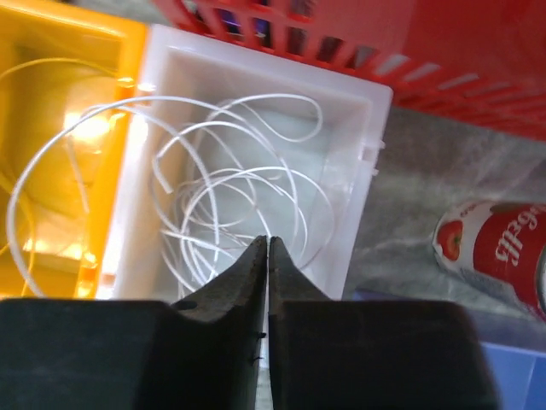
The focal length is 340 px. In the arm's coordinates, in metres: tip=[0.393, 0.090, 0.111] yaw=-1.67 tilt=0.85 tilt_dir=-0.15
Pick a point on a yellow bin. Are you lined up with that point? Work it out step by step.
Yellow bin: pixel (71, 59)
Where the gripper would land if lowered straight down: (266, 225)
Offset right in the picture: about -0.122 m
Offset up in the picture: about 0.106 m
Picture right, in the arm's axes = (cos(yaw), sin(yaw)) = (cos(-1.67), sin(-1.67)) = (-0.099, -0.995)
Picture up, in the arm's axes = (-sin(yaw), cos(yaw)) = (0.995, -0.099)
Move = offset right * picture right + offset up * picture up = -0.122 * (-0.099, -0.995) + 0.106 * (0.995, -0.099) = (0.118, 0.111) m
Target = tip + move = (0.393, 0.090) + (0.118, 0.111) = (0.511, 0.201) m
Length of the move = sqrt(0.118^2 + 0.111^2) = 0.162 m
Lined up (within 0.02 m)? 0.162 >= 0.02, so no
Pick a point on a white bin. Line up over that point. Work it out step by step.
White bin: pixel (186, 64)
Where the gripper would land if lowered straight down: (266, 225)
Offset right in the picture: about -0.040 m
Offset up in the picture: about 0.086 m
Picture right, in the arm's axes = (cos(yaw), sin(yaw)) = (cos(-1.67), sin(-1.67)) = (-0.099, -0.995)
Picture up, in the arm's axes = (-sin(yaw), cos(yaw)) = (0.995, -0.099)
Move = offset right * picture right + offset up * picture up = -0.040 * (-0.099, -0.995) + 0.086 * (0.995, -0.099) = (0.090, 0.031) m
Target = tip + move = (0.393, 0.090) + (0.090, 0.031) = (0.483, 0.121) m
Length of the move = sqrt(0.090^2 + 0.031^2) = 0.095 m
Lined up to begin with (within 0.02 m)? 0.095 >= 0.02, so no
